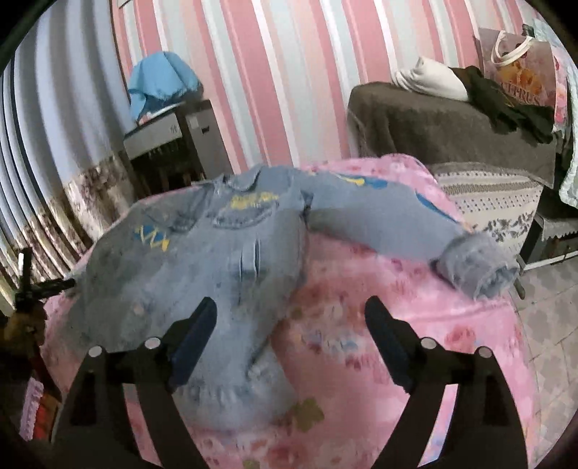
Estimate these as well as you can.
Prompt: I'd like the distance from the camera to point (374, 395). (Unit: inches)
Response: 5.6in

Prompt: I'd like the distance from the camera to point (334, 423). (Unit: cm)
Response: 13.1cm

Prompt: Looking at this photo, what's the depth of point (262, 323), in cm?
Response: 19.0cm

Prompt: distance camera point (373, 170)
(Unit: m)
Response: 0.480m

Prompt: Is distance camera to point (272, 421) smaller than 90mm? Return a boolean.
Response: false

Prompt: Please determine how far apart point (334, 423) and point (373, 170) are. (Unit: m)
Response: 0.493m

